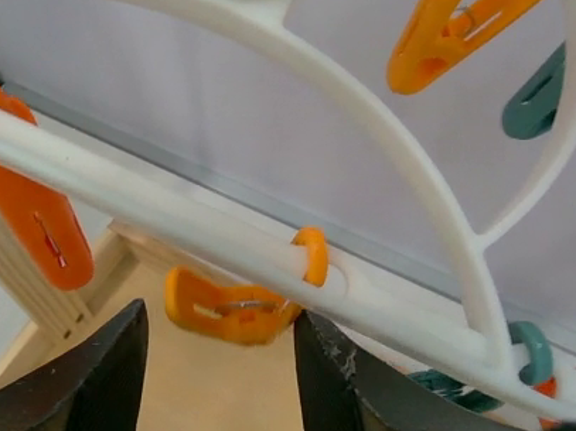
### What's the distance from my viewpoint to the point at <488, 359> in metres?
0.109 metres

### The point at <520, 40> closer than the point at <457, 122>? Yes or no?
Yes

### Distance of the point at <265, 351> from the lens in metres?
0.562 metres

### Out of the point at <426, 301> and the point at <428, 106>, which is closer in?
The point at <428, 106>

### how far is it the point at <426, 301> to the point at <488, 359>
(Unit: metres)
0.514 metres

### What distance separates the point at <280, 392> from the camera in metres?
0.540 metres

